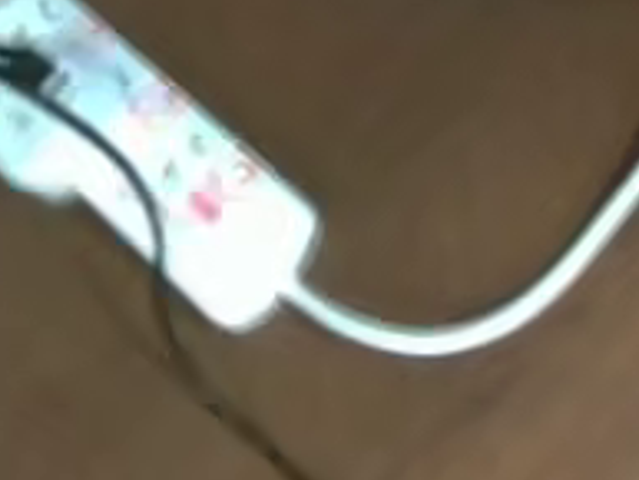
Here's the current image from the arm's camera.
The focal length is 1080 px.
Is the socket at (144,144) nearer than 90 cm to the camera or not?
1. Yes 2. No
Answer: 1. Yes
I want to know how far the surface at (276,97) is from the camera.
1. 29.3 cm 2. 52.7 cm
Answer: 2. 52.7 cm
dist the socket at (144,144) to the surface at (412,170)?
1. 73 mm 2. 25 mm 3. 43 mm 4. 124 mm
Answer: 4. 124 mm
